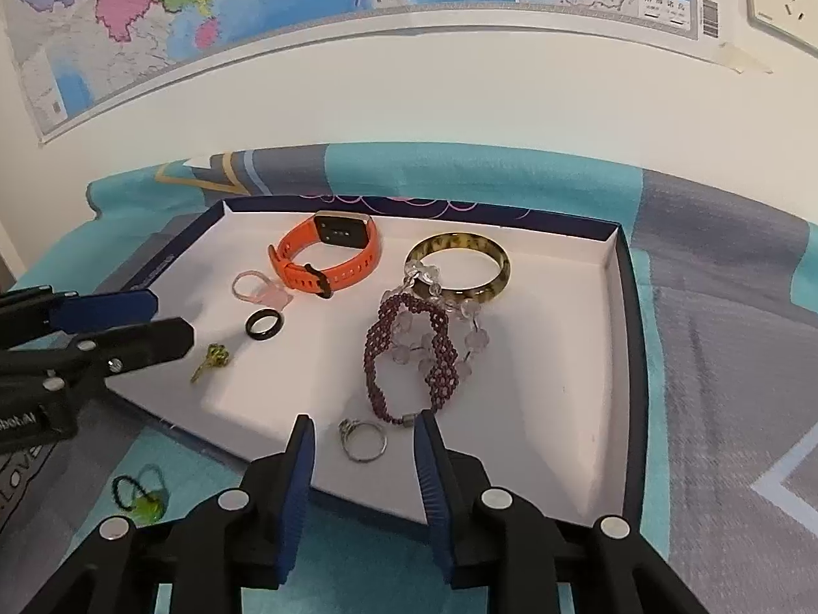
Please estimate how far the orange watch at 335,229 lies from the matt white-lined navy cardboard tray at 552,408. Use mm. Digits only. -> 175
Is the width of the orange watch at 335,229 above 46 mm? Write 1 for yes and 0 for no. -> 1
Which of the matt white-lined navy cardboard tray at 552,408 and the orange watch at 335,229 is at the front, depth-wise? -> matt white-lined navy cardboard tray
